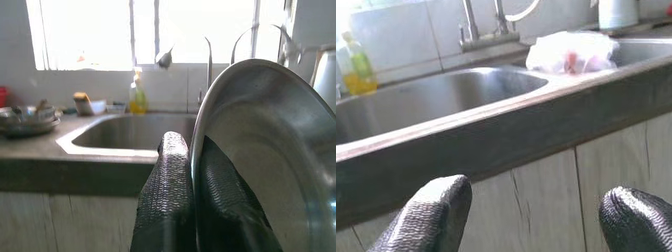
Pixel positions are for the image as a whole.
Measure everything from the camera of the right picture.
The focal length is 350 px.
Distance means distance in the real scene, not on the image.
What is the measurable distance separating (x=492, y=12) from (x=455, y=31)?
121mm

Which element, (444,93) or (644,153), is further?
(444,93)

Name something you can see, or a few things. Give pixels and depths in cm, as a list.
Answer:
- shared sink (410, 107): 91.2 cm

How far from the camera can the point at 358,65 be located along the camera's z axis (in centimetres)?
84.2

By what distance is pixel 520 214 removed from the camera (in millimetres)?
538

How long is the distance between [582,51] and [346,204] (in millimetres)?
499

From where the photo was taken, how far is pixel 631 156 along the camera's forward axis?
592mm

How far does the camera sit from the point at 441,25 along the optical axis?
96.5cm

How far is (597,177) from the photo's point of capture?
0.577 metres

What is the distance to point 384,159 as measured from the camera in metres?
0.421

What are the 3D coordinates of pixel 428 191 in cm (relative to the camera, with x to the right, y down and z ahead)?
(-1.9, 1.6, 8.6)

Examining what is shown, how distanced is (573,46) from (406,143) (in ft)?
1.330

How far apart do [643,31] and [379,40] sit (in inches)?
28.67

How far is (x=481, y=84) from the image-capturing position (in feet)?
2.970

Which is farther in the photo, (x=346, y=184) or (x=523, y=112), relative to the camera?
(x=523, y=112)

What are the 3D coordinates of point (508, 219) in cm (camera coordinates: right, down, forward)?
(0.6, 14.6, 53.2)

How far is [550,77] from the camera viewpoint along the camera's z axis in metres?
0.648

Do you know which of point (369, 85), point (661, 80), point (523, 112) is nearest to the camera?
point (523, 112)
